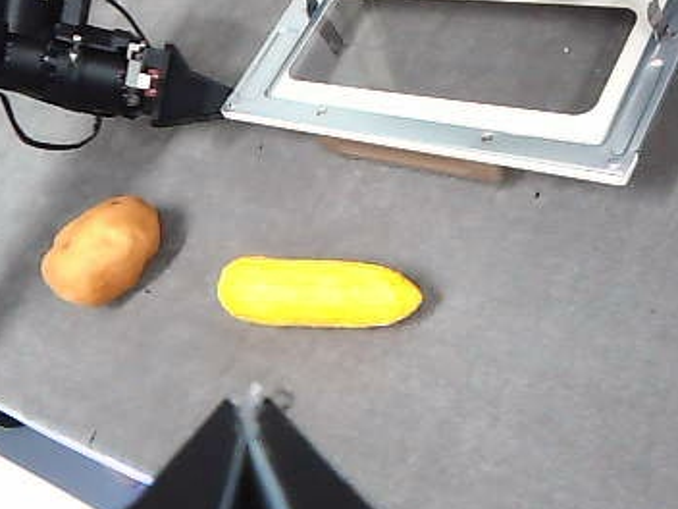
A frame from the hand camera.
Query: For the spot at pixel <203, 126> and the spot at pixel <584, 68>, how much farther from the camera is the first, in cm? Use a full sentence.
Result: The spot at pixel <203, 126> is more remote from the camera than the spot at pixel <584, 68> by 10.2 cm.
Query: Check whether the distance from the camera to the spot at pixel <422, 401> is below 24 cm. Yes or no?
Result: No.
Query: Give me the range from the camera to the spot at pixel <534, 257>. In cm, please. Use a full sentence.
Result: The distance between the lens and the spot at pixel <534, 257> is 53.6 cm.
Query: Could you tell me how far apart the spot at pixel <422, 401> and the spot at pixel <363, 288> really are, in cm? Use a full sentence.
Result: The spot at pixel <422, 401> and the spot at pixel <363, 288> sit about 7.5 cm from each other.
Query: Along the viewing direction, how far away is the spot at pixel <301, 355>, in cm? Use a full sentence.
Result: Seen from the camera, the spot at pixel <301, 355> lies at a depth of 55.6 cm.
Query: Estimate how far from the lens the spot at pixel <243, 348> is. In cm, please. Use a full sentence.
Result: The depth of the spot at pixel <243, 348> is 57.5 cm.
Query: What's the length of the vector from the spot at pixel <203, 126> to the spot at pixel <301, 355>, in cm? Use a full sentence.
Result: Between the spot at pixel <203, 126> and the spot at pixel <301, 355>, the distance is 23.8 cm.
